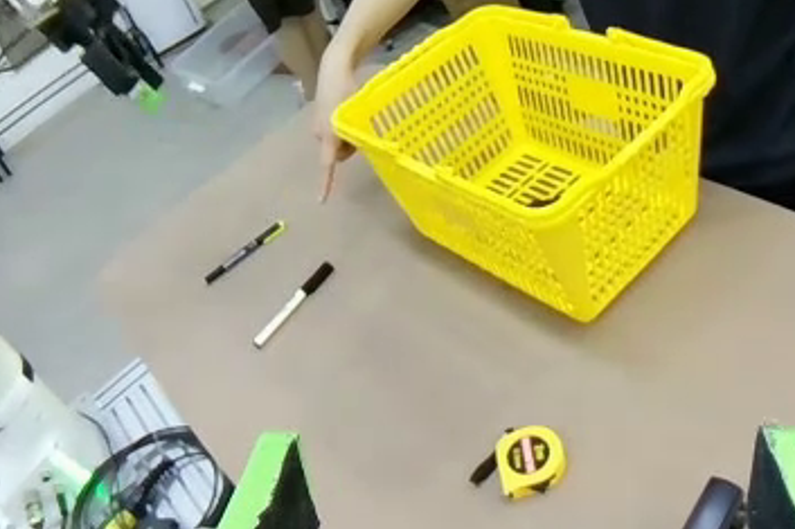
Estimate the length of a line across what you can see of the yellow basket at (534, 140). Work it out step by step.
Real span ≈ 36.7 cm
Edges: (402, 60), (689, 215)
Span in pixels = √((689 − 402)² + (215 − 60)²) = 326 px
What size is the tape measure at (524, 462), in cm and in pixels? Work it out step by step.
Real span ≈ 6.7 cm
Edges: (501, 487), (555, 432)
Span in pixels = √((555 − 501)² + (487 − 432)²) = 77 px
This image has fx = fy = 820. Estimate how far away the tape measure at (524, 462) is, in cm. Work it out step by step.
Depth = focal length × real span ÷ span in pixels = 820 × 6.7 ÷ 77 = 71.4 cm
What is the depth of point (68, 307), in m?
2.63
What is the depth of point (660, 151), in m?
0.74
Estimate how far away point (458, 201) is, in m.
0.78
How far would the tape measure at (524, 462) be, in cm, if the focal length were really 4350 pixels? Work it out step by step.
Depth = focal length × real span ÷ span in pixels = 4350 × 6.7 ÷ 77 = 378.5 cm
